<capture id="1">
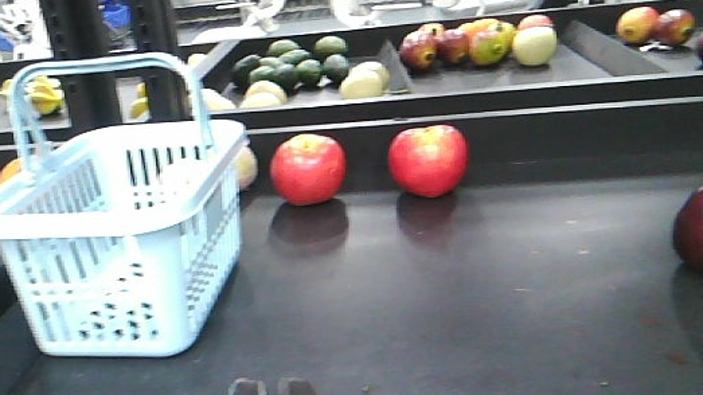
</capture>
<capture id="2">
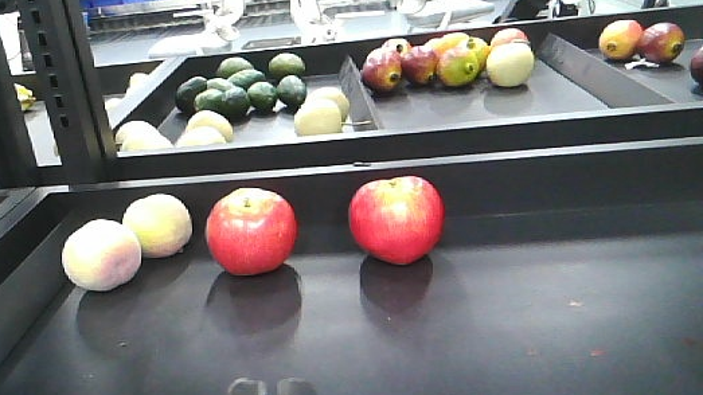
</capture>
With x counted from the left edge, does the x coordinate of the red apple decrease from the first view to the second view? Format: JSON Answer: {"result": "yes"}
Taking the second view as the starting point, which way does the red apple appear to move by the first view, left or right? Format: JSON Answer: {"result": "right"}
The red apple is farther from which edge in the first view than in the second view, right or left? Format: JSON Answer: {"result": "left"}
